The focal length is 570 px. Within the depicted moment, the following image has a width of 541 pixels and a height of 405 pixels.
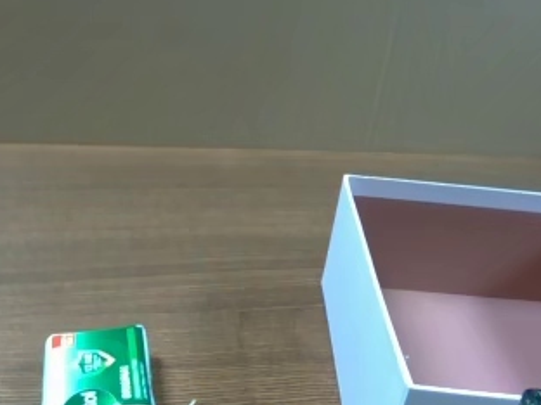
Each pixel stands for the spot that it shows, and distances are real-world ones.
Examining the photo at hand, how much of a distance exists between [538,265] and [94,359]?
316 millimetres

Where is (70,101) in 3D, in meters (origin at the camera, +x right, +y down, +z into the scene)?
(-0.208, -0.105, 0.576)

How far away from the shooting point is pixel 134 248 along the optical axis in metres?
0.440

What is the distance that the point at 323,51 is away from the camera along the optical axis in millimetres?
602

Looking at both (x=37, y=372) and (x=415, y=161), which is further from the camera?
(x=415, y=161)

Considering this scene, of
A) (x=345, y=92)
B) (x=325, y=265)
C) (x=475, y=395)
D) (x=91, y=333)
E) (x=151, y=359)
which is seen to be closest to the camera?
(x=475, y=395)

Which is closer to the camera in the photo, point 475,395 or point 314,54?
point 475,395

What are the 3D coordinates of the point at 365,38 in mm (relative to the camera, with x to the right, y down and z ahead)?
(99, -173, 604)

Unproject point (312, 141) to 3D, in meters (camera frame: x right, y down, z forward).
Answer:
(0.048, -0.070, 0.652)

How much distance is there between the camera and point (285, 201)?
1.767ft

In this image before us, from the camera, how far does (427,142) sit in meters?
0.683

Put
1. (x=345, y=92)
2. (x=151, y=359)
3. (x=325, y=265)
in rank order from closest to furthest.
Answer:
(x=151, y=359)
(x=325, y=265)
(x=345, y=92)

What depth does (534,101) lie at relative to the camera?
2.239 feet

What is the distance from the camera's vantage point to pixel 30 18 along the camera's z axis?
530 mm

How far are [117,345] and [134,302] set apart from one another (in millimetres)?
78

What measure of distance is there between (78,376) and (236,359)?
101 millimetres

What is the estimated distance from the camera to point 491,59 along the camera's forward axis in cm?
64.4

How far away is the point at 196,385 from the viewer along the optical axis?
12.78 inches

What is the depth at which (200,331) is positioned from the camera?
1.199 ft

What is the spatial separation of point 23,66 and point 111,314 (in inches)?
12.20

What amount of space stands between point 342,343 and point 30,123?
41.6 centimetres

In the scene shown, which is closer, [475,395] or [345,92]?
[475,395]

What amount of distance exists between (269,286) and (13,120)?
34.3 centimetres
